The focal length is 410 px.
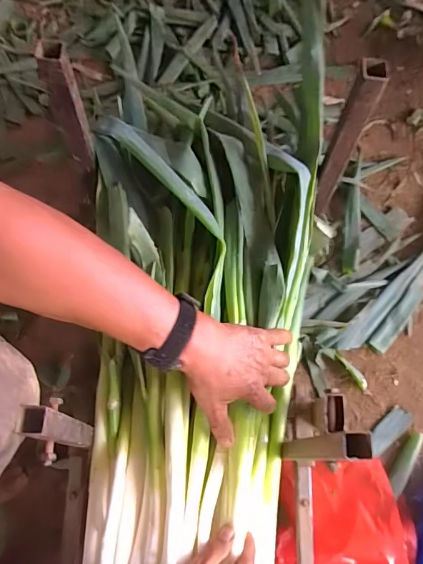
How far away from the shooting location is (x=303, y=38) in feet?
3.764

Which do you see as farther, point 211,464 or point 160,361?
point 211,464

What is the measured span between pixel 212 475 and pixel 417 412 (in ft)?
1.556

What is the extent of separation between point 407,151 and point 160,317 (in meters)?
0.883

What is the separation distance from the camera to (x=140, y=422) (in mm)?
470

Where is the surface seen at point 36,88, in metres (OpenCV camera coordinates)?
(-0.380, -0.390, 0.985)

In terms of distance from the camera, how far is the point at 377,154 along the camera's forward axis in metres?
1.019

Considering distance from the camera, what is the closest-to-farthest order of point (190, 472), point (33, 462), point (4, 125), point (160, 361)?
1. point (160, 361)
2. point (190, 472)
3. point (33, 462)
4. point (4, 125)

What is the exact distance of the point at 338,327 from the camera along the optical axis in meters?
0.783

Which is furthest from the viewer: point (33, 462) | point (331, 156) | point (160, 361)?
point (33, 462)

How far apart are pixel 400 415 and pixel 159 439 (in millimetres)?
500

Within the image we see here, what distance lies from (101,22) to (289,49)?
461mm

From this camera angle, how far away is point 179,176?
54.5 centimetres

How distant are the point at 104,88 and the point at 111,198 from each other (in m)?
0.598

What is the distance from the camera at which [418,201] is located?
3.164 feet

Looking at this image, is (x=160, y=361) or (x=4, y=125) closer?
(x=160, y=361)

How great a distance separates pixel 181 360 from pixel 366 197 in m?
0.716

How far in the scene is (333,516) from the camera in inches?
23.17

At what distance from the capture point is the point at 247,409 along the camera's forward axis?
0.470m

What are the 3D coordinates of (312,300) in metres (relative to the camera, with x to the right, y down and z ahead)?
(0.199, 0.052, 0.823)

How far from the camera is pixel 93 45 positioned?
1.084 metres

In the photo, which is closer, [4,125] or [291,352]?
[291,352]

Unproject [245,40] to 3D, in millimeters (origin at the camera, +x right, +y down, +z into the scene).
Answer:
(83, -568, 1168)
